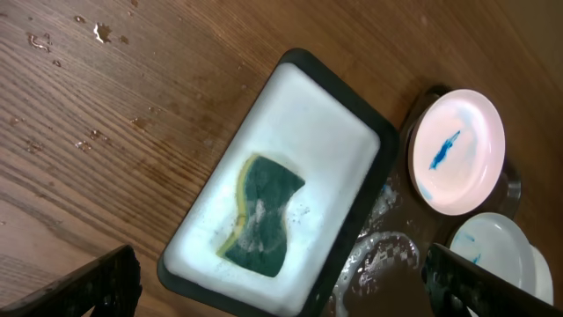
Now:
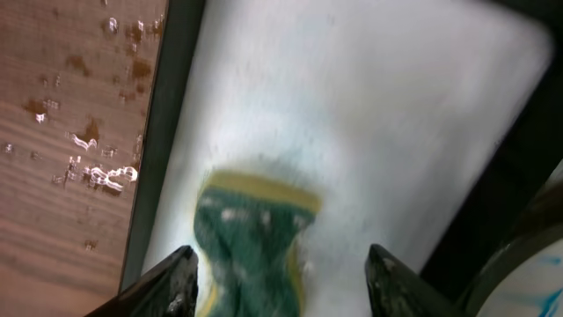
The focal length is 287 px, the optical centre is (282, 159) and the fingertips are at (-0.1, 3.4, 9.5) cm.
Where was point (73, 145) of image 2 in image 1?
[150, 148]
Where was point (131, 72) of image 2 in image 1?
[201, 118]
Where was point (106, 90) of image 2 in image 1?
[184, 124]
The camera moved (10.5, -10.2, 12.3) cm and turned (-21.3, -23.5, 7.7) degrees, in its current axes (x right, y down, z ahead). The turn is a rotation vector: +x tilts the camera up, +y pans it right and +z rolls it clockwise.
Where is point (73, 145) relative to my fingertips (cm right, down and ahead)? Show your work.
In image 1: (150, 148)
Lens distortion: small
Without the rotation = (150, 148) rotated by (21.3, 23.5, -7.7) degrees = (265, 50)
Parallax in x = 265 − 73 = 192 px
Pixels from centre = 265 − 282 = -17 px
Depth = (focal length × move right − pixels from centre × move ahead) ÷ parallax = (287 × 10.5 − (-17) × 12.3) ÷ 192 = (3013.5 − (-209.1)) ÷ 192 = 3222.6 ÷ 192 = 16.8 cm
Right of the camera ≈ -12.4 cm
Down from the camera ≈ -0.8 cm
From the fingertips = (right, down, depth) − fingertips = (-12.4, -0.8, 16.8) − (-0.1, 3.4, 9.5) = (-12.3, -4.2, 7.3) cm
If I closed now, would that point be between the fingertips? no
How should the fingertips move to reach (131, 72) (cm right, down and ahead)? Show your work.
In image 1: (201, 118)
Lens distortion: small
Without the rotation = (201, 118) rotated by (21.3, 23.5, -7.7) degrees = (306, 4)
Parallax in x = 306 − 131 = 175 px
Pixels from centre = 306 − 282 = 24 px
Depth = (focal length × move right − pixels from centre × move ahead) ÷ parallax = (287 × 10.5 − 24 × 12.3) ÷ 175 = (3013.5 − 295.2) ÷ 175 = 2718.3 ÷ 175 = 15.5 cm
Right of the camera = (x − centre x) × depth ÷ focal length = (131 − 282) × 15.5 ÷ 287 = -8.2 cm
Down from the camera = (y − centre y) × depth ÷ focal length = (72 − 159) × 15.5 ÷ 287 = -4.7 cm
From the fingertips = (right, down, depth) − fingertips = (-8.2, -4.7, 15.5) − (-0.1, 3.4, 9.5) = (-8.1, -8.1, 6.0) cm
If I closed now, would that point be between the fingertips? no
